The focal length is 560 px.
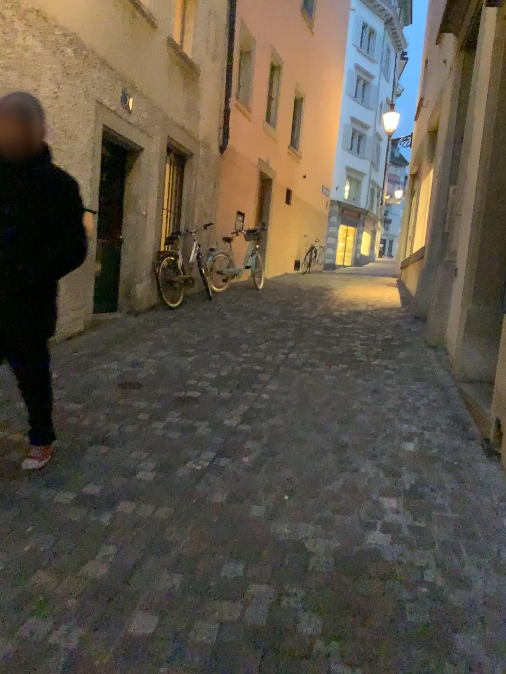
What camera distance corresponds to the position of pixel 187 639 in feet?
5.39

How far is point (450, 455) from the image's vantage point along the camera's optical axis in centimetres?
297

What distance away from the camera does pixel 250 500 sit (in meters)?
2.48

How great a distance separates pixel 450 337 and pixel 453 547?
2704 millimetres

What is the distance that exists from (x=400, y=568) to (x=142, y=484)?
3.93 ft

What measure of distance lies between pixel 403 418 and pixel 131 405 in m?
1.72

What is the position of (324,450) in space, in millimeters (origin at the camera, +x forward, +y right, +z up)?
(3012, 387, -648)

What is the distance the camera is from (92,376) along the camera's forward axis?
4113 millimetres

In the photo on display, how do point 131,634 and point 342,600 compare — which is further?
point 342,600

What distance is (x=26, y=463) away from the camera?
261cm

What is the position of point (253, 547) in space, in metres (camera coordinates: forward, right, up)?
(2.11, 0.00, -0.82)

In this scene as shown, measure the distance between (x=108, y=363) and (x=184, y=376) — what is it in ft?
2.24

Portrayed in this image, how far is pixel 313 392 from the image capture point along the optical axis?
4.02m

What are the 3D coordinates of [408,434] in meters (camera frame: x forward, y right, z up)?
(3.25, 0.91, -0.61)

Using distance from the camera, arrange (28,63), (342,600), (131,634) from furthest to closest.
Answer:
(28,63)
(342,600)
(131,634)

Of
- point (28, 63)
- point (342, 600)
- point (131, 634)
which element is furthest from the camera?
point (28, 63)

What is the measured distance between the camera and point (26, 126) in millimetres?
2328

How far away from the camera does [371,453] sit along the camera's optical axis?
9.79 feet

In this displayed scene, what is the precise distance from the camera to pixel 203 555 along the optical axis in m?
2.06

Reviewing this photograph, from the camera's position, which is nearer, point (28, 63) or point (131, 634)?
point (131, 634)

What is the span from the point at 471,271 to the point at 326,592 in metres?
3.05

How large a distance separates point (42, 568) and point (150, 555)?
1.21ft

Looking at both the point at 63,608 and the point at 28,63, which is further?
the point at 28,63
